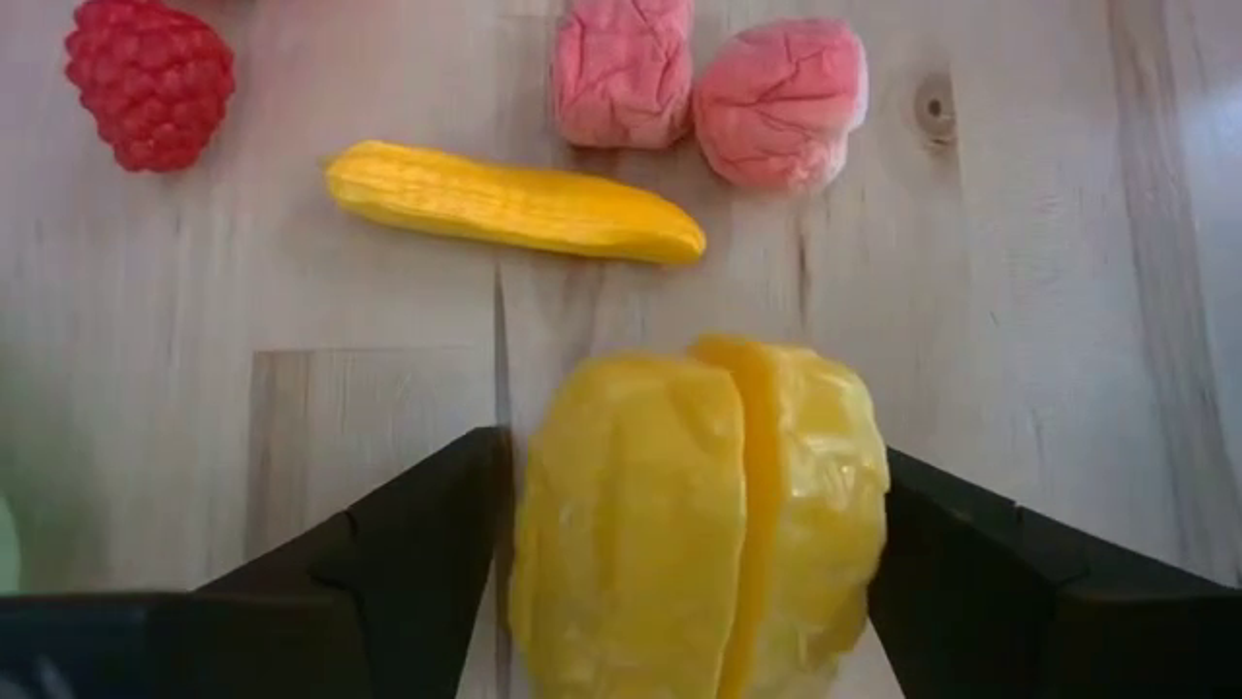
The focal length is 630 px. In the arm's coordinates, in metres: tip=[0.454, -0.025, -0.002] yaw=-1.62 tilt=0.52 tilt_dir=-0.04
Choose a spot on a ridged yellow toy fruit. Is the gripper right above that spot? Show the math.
Ridged yellow toy fruit: pixel (701, 525)
Where the gripper would land: (677, 454)
Gap right in the image ~ -0.001 m
Gap up in the image ~ -0.008 m
Image right, in the arm's axes = (cos(yaw), sin(yaw)) = (cos(-1.62), sin(-1.62)) = (-0.049, -0.999)
Image up, in the arm's axes = (-sin(yaw), cos(yaw)) = (0.999, -0.049)
Move = gap right * image right + gap up * image up = -0.001 * (-0.049, -0.999) + (-0.008) * (0.999, -0.049) = (-0.008, 0.001) m
Goal = tip + move = (0.454, -0.025) + (-0.008, 0.001) = (0.446, -0.024) m
Length of the move = sqrt((-0.008)**2 + 0.001**2) = 0.008 m
Lined up (within 0.02 m)? 0.008 < 0.02, so yes
